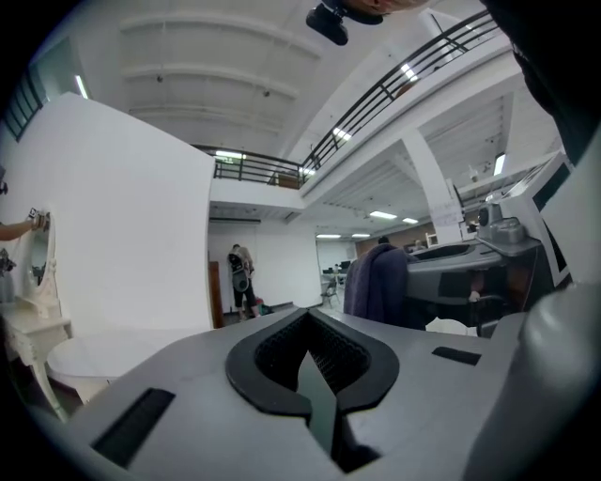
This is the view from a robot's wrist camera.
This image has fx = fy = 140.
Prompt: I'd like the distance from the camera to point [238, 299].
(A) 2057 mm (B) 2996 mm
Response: (B)

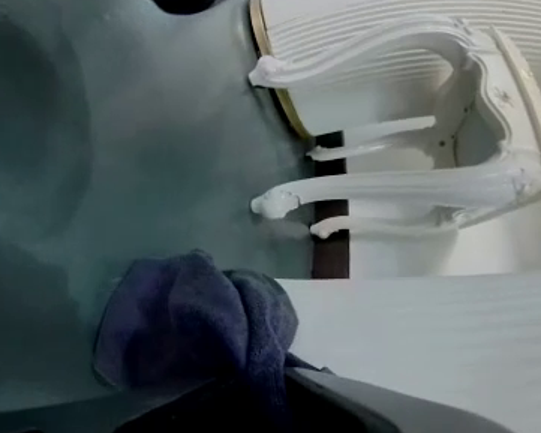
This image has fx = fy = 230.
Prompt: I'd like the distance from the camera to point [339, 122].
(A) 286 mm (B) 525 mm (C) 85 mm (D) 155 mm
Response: (B)

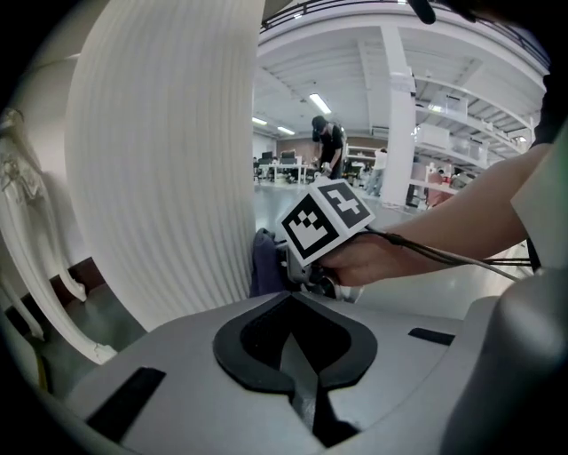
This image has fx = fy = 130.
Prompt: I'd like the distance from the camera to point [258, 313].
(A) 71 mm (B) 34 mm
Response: (A)

